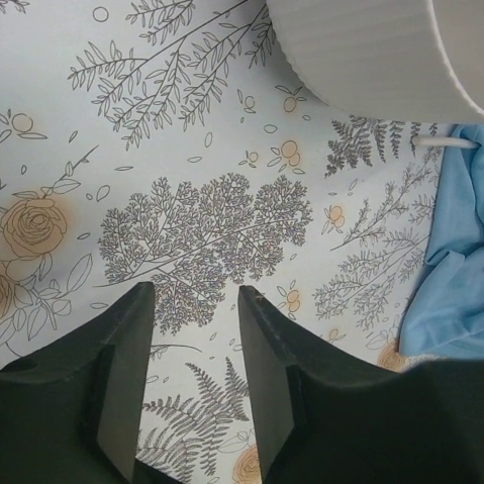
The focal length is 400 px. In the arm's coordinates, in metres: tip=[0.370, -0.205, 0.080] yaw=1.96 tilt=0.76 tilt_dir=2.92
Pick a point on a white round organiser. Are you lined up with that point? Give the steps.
White round organiser: at (416, 60)
Spot straight below the gripper: (139, 251)
Gap right in the picture: about 0.067 m
Gap up in the picture: about 0.083 m
Picture right, in the arm's axes = (cos(yaw), sin(yaw)) = (cos(1.96), sin(1.96)) = (-0.379, 0.925)
Picture up, in the arm's axes = (-sin(yaw), cos(yaw)) = (-0.925, -0.379)
Move = gap right * picture right + gap up * picture up = 0.067 * (-0.379, 0.925) + 0.083 * (-0.925, -0.379) = (-0.102, 0.031) m
New position = tip + move = (0.370, -0.205) + (-0.102, 0.031) = (0.268, -0.174) m
Length of the move = sqrt((-0.102)^2 + 0.031^2) = 0.107 m
Lined up (within 0.02 m)? 0.107 >= 0.02, so no
